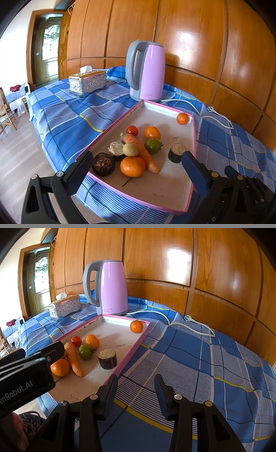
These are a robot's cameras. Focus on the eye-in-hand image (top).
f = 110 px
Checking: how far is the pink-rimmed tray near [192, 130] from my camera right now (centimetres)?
26.3 centimetres.
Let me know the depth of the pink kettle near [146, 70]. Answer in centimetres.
35.1 centimetres.
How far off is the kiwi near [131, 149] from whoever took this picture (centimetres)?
16.8 centimetres.
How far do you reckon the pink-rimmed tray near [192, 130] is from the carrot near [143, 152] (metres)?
0.166 metres.
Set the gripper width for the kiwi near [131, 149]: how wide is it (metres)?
0.027 metres.
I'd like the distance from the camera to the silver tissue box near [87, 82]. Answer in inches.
16.3 inches.
